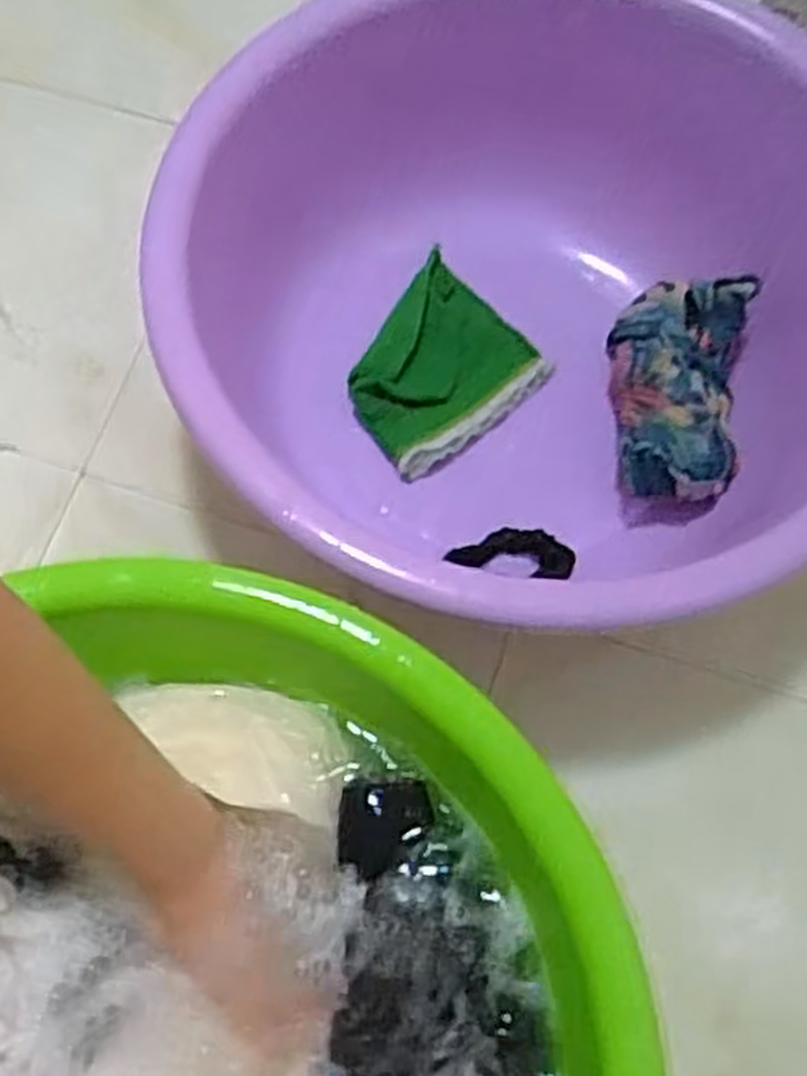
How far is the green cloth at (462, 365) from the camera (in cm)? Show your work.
Edge pixels: (366, 434), (493, 310)
Actual size ≈ 12.1 cm
Size in pixels = √((493 − 366)² + (434 − 310)²) = 177 px
Focal length ≈ 1030 px
Depth = focal length × actual size / size in pixels = 1030 × 12.1 / 177 = 70.4 cm
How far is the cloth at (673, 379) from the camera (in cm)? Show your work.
Edge pixels: (689, 282), (659, 511)
Actual size ≈ 14.7 cm
Size in pixels = √((689 − 659)² + (511 − 282)²) = 231 px
Depth = focal length × actual size / size in pixels = 1030 × 14.7 / 231 = 65.5 cm
